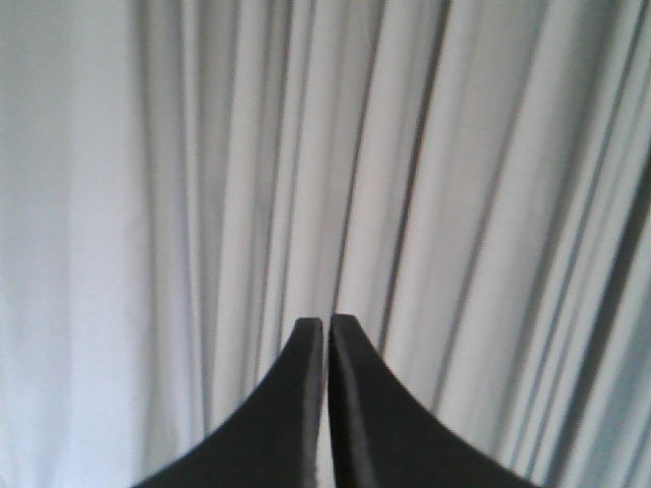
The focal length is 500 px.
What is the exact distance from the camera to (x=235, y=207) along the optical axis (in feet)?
3.128

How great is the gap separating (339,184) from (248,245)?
21.6cm

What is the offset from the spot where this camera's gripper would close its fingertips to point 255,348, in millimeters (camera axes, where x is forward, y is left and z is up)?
(973, 152, -233)

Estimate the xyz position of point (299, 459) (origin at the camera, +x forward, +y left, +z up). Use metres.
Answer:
(0.064, 0.003, -0.030)

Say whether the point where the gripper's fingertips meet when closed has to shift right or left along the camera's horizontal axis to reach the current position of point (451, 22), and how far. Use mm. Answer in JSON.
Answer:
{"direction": "right", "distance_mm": 205}

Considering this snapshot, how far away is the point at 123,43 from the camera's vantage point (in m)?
0.817

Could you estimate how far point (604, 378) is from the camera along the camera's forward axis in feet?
3.286

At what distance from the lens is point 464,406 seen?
106.1cm

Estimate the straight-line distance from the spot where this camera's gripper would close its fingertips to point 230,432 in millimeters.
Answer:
50

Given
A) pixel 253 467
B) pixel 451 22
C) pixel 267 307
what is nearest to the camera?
pixel 253 467

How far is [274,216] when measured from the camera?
0.957m

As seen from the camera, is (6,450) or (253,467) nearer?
(253,467)

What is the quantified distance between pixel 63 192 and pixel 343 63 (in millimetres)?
545

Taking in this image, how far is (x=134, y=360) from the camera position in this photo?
950 mm

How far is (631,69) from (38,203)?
3.390 ft

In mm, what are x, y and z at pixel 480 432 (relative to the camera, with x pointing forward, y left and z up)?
(1107, -337, -449)

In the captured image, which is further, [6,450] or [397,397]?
[6,450]

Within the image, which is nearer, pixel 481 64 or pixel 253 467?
pixel 253 467

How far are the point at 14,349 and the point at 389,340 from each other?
0.698 m

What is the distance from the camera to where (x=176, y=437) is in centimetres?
111.6

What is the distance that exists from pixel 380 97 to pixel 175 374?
70.3cm

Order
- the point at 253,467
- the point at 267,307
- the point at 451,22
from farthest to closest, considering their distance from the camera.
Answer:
1. the point at 267,307
2. the point at 451,22
3. the point at 253,467

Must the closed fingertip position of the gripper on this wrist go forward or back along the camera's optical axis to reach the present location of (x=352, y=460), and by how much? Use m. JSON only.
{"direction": "back", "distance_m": 0.047}

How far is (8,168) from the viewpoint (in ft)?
2.790

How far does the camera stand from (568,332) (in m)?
0.969

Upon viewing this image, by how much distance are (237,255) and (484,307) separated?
493 mm

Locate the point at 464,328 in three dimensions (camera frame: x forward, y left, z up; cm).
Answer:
(100.2, -27.4, -20.2)
